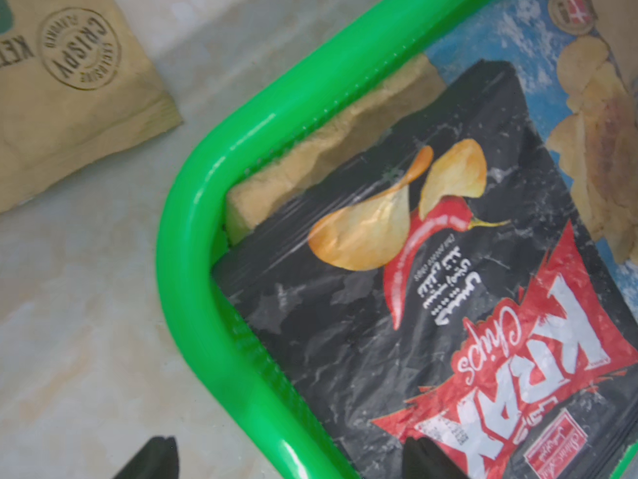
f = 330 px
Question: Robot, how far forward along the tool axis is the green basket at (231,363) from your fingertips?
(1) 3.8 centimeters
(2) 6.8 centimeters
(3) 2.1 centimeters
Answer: 1

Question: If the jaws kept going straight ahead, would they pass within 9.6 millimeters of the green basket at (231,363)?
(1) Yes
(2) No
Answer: 2

